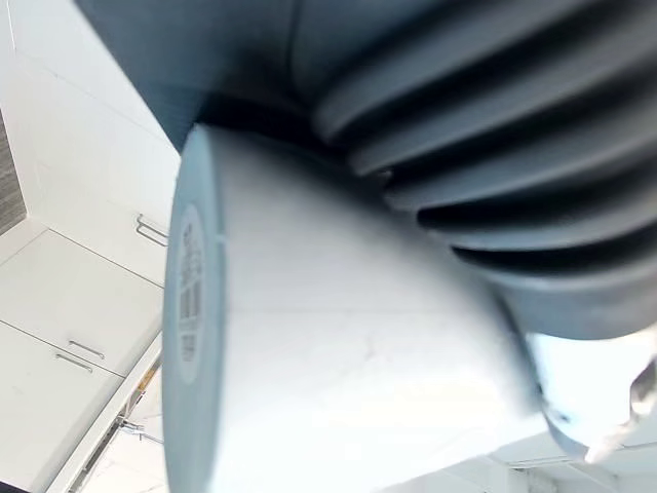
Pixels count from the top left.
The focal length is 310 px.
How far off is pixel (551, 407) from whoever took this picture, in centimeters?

That's 8.5 centimeters.

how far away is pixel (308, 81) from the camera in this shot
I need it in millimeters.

It's about 61 millimeters away.

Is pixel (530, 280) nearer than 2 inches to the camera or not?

no

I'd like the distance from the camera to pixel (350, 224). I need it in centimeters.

I'd say 6.7 centimeters.

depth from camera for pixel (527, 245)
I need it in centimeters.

Around 6.0 centimeters.

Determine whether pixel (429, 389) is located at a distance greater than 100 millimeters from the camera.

no

